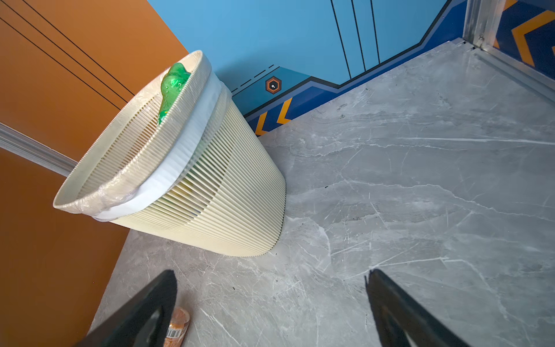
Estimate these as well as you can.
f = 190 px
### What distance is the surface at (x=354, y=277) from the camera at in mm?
Around 302 mm

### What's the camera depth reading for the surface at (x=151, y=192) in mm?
Around 205 mm

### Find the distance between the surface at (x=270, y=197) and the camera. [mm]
Around 384 mm

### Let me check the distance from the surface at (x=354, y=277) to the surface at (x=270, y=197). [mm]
Around 187 mm

